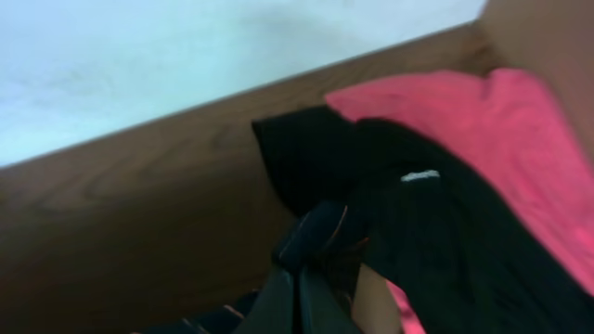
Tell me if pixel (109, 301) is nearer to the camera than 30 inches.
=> Yes.
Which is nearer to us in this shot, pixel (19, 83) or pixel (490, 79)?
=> Pixel (19, 83).
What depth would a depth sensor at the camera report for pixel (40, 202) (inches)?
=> Approx. 20.9 inches.
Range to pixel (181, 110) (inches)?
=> Approx. 22.5 inches.
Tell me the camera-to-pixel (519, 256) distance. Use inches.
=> Approx. 15.1 inches.
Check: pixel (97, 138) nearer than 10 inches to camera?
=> No.
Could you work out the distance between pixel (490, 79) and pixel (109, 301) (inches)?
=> Approx. 28.0 inches.
